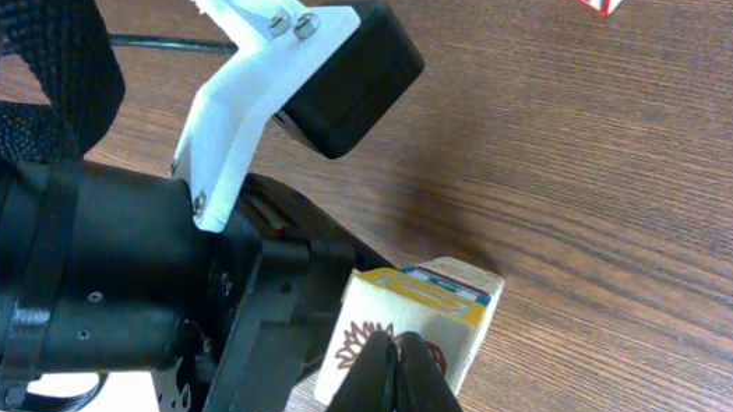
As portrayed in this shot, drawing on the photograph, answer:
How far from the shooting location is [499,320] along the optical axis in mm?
208

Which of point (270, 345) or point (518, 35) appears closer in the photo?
point (270, 345)

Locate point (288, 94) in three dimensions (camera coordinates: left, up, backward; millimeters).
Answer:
(19, 28, -114)

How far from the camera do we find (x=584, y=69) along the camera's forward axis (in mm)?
203

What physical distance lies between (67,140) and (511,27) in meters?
0.19

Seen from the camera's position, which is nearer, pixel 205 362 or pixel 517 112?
pixel 205 362

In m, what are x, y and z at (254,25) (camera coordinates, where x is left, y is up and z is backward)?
(0.034, 0.054, -0.136)

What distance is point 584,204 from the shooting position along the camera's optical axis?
198 millimetres

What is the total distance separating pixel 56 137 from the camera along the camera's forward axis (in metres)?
0.12

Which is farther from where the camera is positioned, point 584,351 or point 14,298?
point 584,351

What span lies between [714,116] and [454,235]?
123 millimetres

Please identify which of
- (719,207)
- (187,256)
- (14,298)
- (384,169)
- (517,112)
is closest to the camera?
(14,298)

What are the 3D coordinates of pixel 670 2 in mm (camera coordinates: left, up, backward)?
(-137, 91, -190)

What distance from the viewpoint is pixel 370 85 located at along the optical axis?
0.12 meters

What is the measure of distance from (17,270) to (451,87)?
0.19 meters

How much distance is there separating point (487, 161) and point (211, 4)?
0.450ft

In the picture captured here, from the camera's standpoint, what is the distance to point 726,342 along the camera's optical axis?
0.17m

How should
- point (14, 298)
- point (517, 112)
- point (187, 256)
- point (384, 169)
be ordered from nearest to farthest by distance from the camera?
point (14, 298), point (187, 256), point (517, 112), point (384, 169)

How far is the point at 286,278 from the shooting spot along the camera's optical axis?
0.11m

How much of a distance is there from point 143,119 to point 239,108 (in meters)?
0.23

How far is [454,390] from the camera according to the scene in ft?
0.33

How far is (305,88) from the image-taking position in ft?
0.38

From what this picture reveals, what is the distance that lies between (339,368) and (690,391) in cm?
15.7
